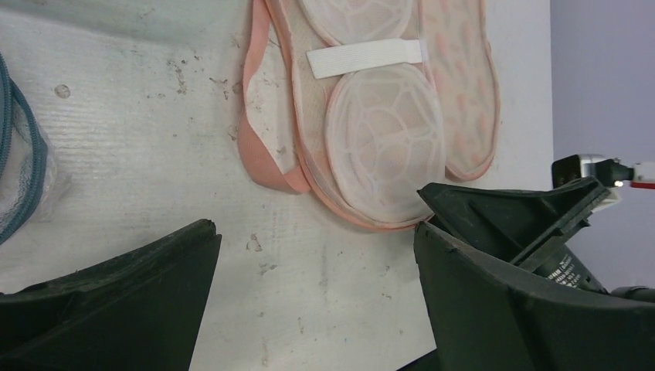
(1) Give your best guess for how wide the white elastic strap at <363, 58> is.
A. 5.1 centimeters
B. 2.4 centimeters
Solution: B
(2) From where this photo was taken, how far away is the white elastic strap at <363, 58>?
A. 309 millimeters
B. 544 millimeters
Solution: A
